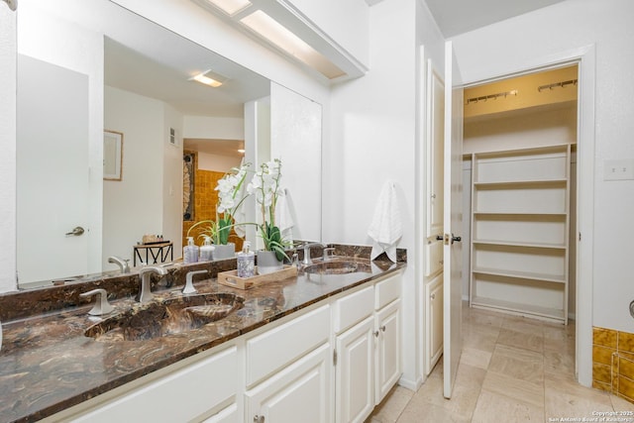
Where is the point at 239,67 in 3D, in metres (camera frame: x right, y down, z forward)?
(-0.42, -0.77, 1.57)

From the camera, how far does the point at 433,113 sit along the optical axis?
2.01 meters

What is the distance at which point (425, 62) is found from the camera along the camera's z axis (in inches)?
76.6

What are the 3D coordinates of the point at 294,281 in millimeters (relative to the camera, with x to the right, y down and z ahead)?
(-108, 342, 1417)

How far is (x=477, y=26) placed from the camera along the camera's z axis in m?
2.24

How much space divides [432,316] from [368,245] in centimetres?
66

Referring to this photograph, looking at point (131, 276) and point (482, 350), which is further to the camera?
point (482, 350)

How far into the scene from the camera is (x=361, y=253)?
6.86 feet

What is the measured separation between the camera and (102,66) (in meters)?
1.09

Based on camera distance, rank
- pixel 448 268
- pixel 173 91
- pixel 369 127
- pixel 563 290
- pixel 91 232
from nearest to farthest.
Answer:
pixel 91 232 → pixel 173 91 → pixel 448 268 → pixel 369 127 → pixel 563 290

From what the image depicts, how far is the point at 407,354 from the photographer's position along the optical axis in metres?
1.90

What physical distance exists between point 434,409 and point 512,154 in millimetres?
2774

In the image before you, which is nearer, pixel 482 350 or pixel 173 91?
pixel 173 91

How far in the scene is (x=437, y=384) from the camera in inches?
75.4

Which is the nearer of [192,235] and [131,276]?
[131,276]

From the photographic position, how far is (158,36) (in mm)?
1236

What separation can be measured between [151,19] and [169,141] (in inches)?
19.4

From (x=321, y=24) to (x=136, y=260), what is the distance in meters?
1.50

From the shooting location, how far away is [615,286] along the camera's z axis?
5.87 feet

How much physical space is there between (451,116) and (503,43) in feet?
3.41

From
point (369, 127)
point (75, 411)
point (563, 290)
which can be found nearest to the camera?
point (75, 411)

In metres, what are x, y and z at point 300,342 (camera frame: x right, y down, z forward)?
(-0.06, 0.48, 1.06)

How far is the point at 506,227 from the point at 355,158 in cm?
228
